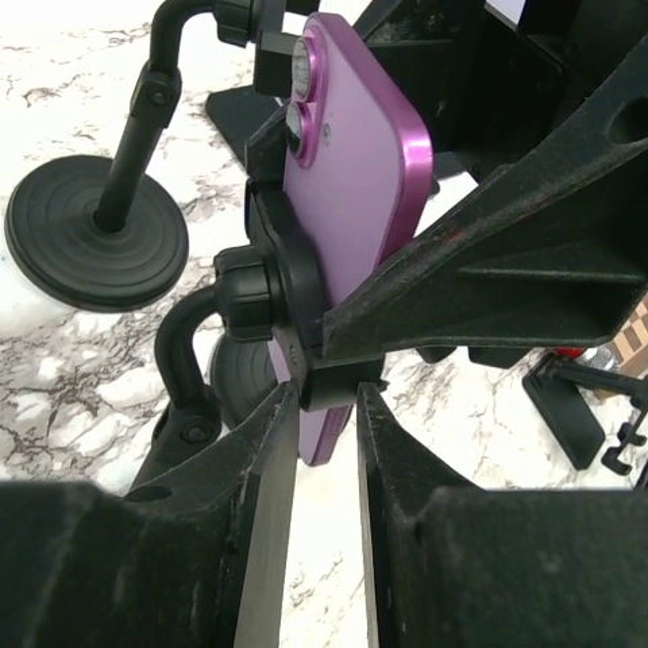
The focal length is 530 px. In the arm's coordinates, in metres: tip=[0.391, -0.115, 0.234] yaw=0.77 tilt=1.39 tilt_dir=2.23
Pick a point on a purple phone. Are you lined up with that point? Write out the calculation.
Purple phone: pixel (359, 161)
Going straight down, the gripper lands at: (326, 397)
Error right in the image: about -0.020 m, ignoring height (the point only appears right of the landing spot because of the viewpoint)
Error up in the image: about 0.036 m
Image right, in the arm's axes = (cos(yaw), sin(yaw)) = (cos(0.77), sin(0.77)) = (0.718, 0.696)
Image up, in the arm's axes = (-sin(yaw), cos(yaw)) = (-0.696, 0.718)
Move = error right * image right + error up * image up = -0.020 * (0.718, 0.696) + 0.036 * (-0.696, 0.718) = (-0.039, 0.012) m
New position = tip + move = (0.391, -0.115) + (-0.039, 0.012) = (0.352, -0.103) m
Length of the move = sqrt((-0.039)^2 + 0.012^2) = 0.041 m
Lined up (within 0.02 m)? 0.041 >= 0.02, so no
